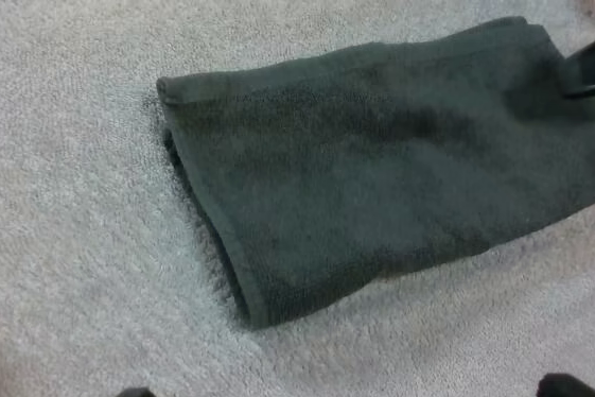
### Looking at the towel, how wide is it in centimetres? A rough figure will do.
14 centimetres

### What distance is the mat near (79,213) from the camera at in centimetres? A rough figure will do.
32 centimetres

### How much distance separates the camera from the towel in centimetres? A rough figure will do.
38 centimetres

